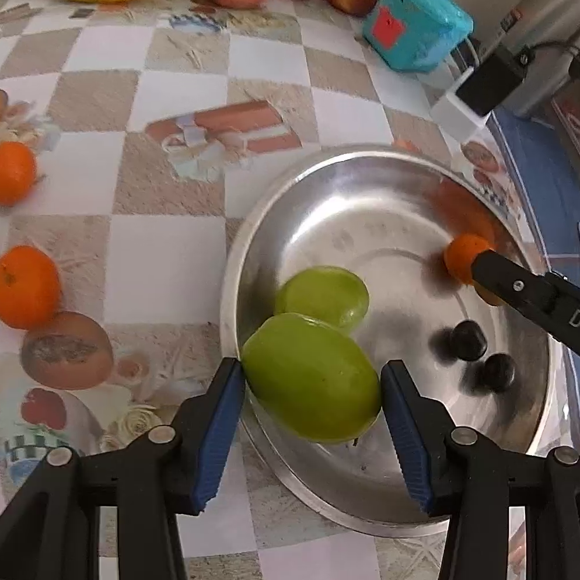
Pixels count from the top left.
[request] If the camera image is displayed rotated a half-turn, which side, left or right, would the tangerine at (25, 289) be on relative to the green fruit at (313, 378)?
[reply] Right.
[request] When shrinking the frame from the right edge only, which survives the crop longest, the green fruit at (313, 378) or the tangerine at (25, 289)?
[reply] The tangerine.
